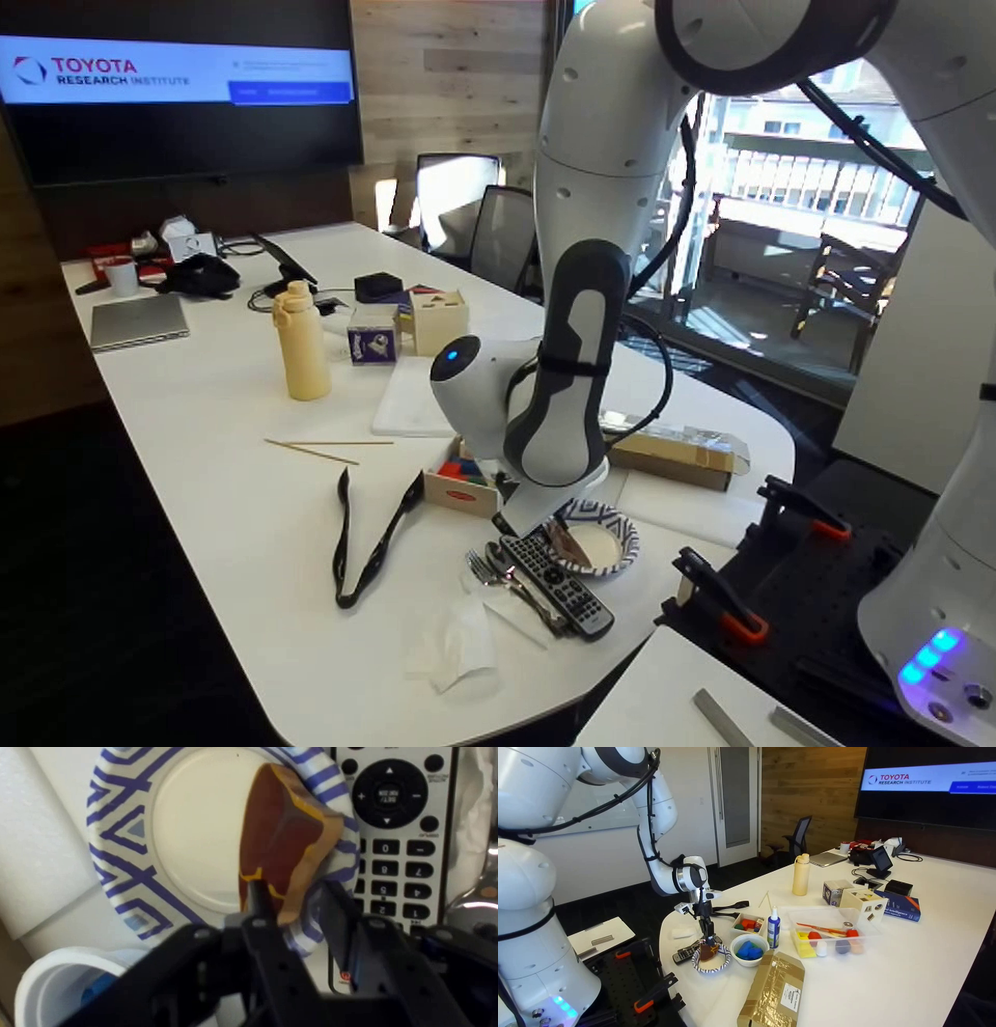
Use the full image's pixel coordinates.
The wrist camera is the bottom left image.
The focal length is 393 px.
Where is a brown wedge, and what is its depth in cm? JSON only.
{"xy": [276, 835], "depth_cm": 16.0}
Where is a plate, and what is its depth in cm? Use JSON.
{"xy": [196, 824], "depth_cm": 23.2}
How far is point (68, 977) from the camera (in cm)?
25.9
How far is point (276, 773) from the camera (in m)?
0.172
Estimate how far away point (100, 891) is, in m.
0.276
